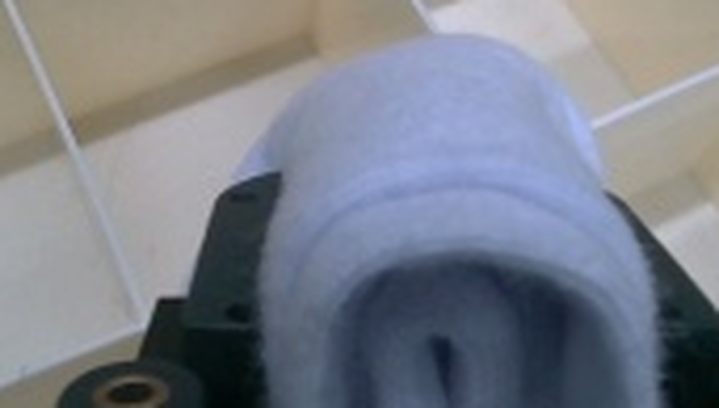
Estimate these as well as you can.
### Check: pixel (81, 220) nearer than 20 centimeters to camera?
Yes

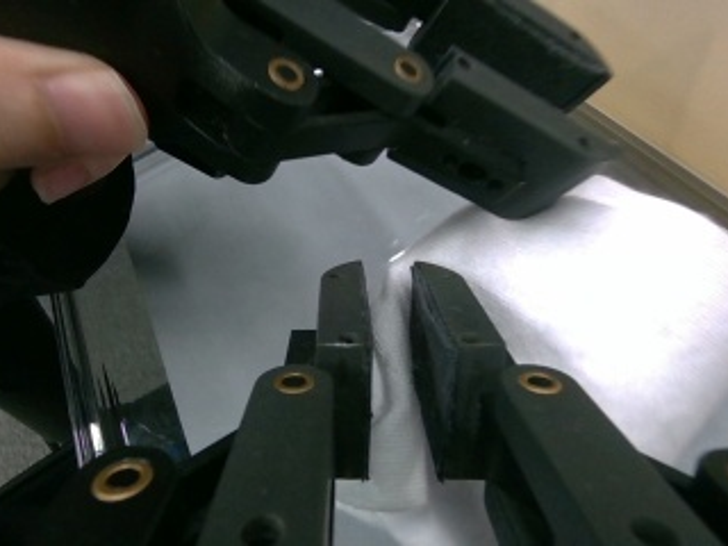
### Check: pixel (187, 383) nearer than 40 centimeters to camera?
Yes

